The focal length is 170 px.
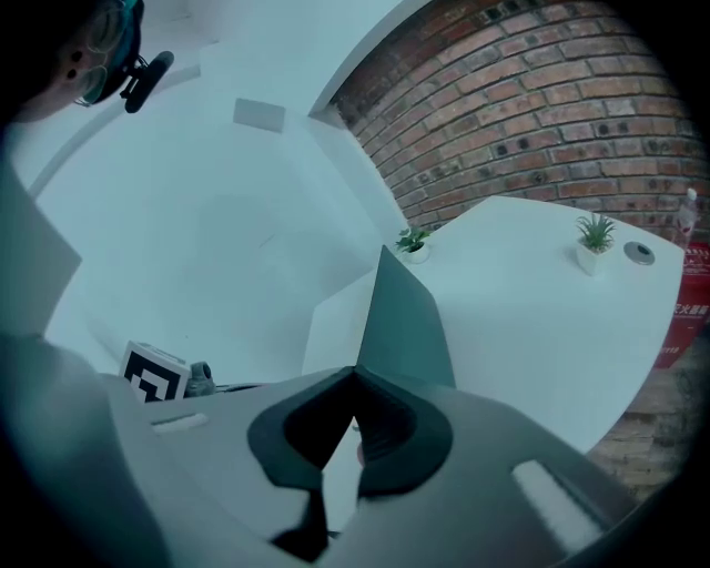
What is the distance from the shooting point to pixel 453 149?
17.89 inches

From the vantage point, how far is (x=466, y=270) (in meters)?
0.315

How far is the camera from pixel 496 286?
0.792 ft

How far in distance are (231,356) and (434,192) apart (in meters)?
1.060

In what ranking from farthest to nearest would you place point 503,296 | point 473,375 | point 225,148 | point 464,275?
point 225,148, point 464,275, point 503,296, point 473,375

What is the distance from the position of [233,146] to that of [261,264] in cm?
54.2

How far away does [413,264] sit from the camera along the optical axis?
1.501ft

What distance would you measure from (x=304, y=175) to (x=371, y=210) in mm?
352

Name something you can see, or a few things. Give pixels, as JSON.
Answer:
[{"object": "dark cover", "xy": [402, 323]}, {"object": "small round disc", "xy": [640, 252]}, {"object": "pale bottle", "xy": [690, 205]}]

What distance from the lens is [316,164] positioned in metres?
0.644

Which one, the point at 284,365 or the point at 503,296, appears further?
the point at 284,365

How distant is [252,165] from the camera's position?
0.556m

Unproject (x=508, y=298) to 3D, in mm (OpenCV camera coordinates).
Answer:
(247, 24, 211)

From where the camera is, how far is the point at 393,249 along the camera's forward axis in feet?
2.613

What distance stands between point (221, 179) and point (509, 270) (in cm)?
93.4

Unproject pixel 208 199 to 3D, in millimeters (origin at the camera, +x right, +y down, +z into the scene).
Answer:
(-553, -322, 473)

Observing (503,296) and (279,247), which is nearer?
(503,296)

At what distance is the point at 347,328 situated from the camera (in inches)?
16.31
